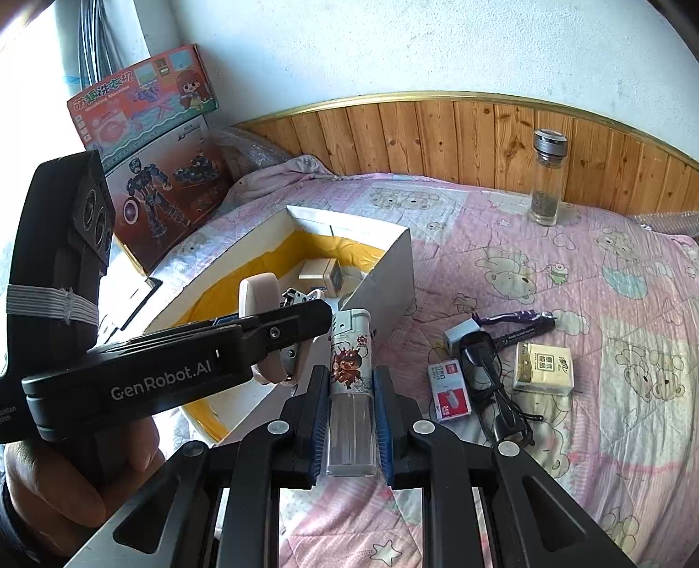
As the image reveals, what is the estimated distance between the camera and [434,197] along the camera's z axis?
598mm

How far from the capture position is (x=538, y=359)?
10.22 inches

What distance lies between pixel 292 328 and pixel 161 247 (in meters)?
0.799

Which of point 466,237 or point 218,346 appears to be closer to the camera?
point 218,346

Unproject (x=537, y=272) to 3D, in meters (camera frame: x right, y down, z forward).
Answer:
(0.300, -0.022, 0.380)

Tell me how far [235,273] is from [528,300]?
435 mm

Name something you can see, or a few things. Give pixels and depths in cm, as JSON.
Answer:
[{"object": "bed", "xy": [579, 274], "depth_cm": 35.3}, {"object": "lighter", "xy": [351, 389], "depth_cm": 10.7}]

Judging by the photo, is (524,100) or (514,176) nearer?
(524,100)

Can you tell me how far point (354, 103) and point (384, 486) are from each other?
29.83 inches

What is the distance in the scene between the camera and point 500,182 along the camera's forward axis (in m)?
0.576

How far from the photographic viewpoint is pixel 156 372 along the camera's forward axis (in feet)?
0.202

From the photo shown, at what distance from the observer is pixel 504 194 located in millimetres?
556

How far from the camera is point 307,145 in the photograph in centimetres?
76.4

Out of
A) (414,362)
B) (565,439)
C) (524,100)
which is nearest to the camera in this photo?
(565,439)

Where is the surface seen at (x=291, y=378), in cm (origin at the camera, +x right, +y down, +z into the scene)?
(-3.3, 5.4, 15.3)

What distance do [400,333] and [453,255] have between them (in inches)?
6.99

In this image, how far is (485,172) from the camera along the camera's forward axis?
0.581 meters

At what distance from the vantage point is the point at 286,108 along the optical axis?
2.285 feet
